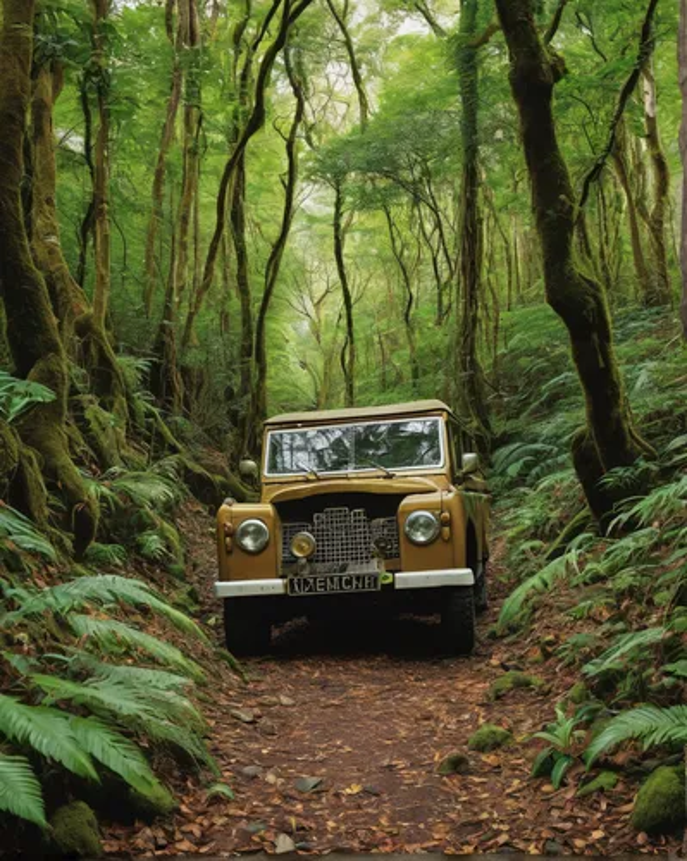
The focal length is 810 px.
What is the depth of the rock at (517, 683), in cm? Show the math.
Opposite edges: (487, 694), (543, 680)
Real size: about 38.6 cm
Size in pixels = sqrt((543 - 487)^2 + (694 - 680)^2) = 58 px
Distance = focal length * real size / size in pixels = 810 * 38.6 / 58 = 539.1 cm
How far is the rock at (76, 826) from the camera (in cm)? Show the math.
Opposite edges: (76, 800), (76, 858)
Real size: about 21.4 cm
Size in pixels = 858 - 800 = 58 px
Distance = focal length * real size / size in pixels = 810 * 21.4 / 58 = 298.9 cm
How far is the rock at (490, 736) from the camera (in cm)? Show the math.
Opposite edges: (469, 738), (511, 738)
Real size: about 23.5 cm
Size in pixels = 511 - 469 = 42 px
Distance = focal length * real size / size in pixels = 810 * 23.5 / 42 = 453.2 cm
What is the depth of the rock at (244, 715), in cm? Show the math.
Opposite edges: (229, 711), (256, 720)
Real size: about 18.0 cm
Size in pixels = sqrt((256 - 229)^2 + (720 - 711)^2) = 28 px
Distance = focal length * real size / size in pixels = 810 * 18.0 / 28 = 520.7 cm
